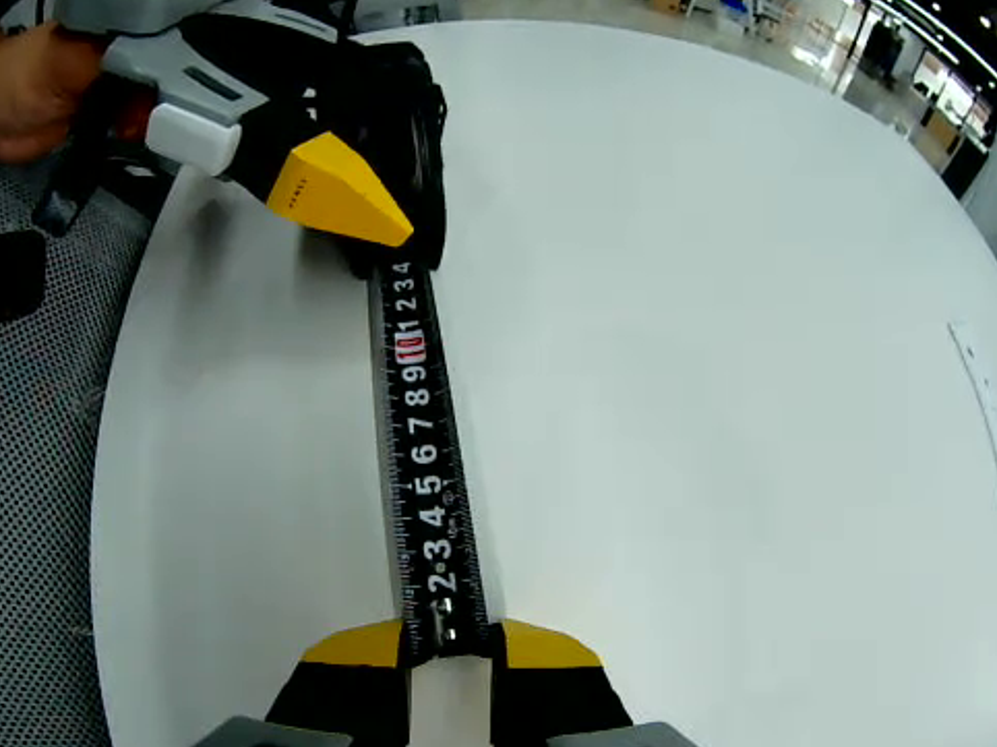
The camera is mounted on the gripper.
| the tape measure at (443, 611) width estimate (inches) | 0.9 |
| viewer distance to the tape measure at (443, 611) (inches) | 4.2 |
